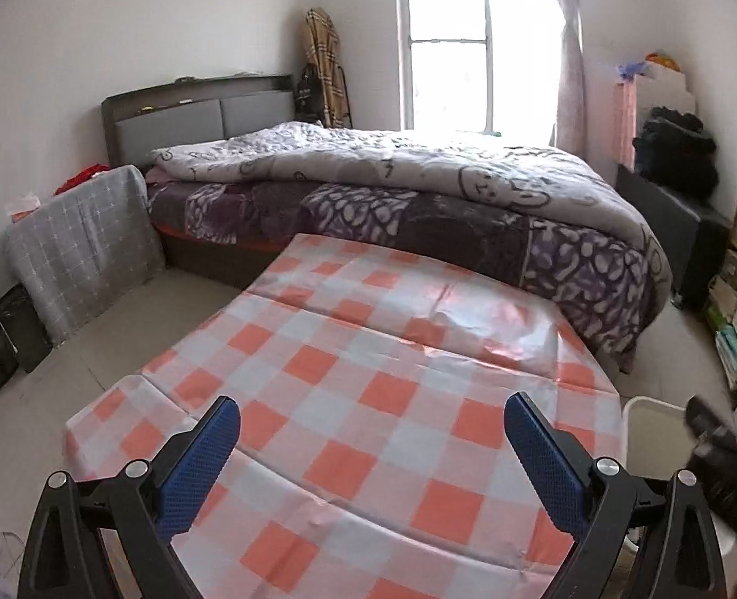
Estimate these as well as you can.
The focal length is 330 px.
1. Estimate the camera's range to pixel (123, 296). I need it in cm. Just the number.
113.5
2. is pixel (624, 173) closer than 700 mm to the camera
nope
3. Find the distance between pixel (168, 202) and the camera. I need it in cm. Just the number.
108.2
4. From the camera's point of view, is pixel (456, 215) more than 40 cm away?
yep
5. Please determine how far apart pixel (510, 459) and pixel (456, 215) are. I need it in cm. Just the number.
48.2
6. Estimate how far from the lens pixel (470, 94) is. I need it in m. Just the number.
2.186
